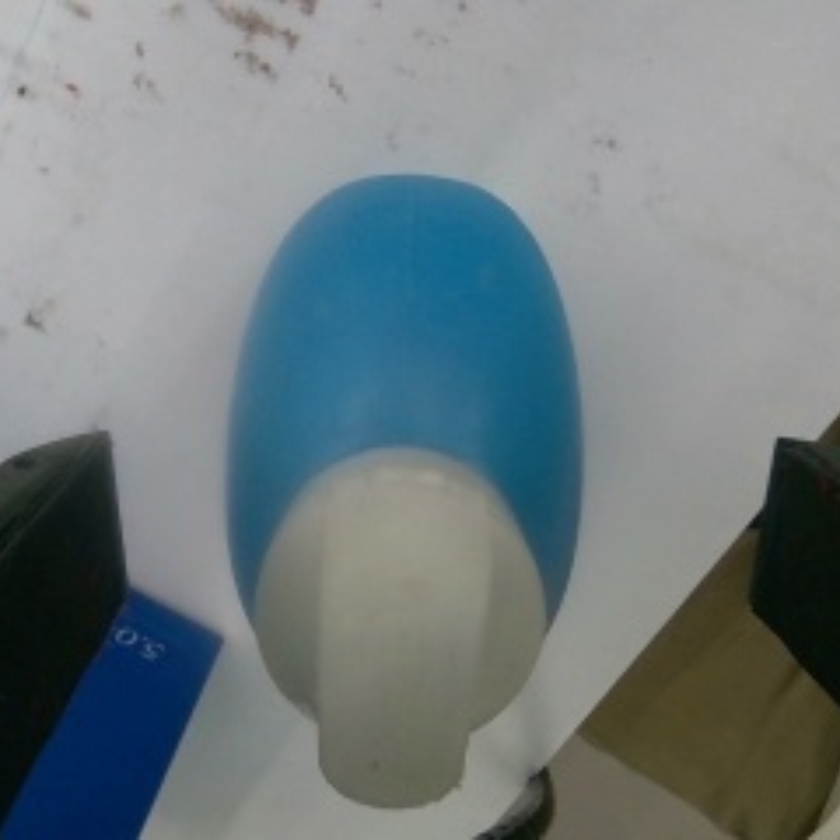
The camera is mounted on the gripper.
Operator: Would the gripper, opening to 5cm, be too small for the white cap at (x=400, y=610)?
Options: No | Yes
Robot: No
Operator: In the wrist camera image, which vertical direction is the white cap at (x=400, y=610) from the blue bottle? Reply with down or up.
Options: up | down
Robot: down
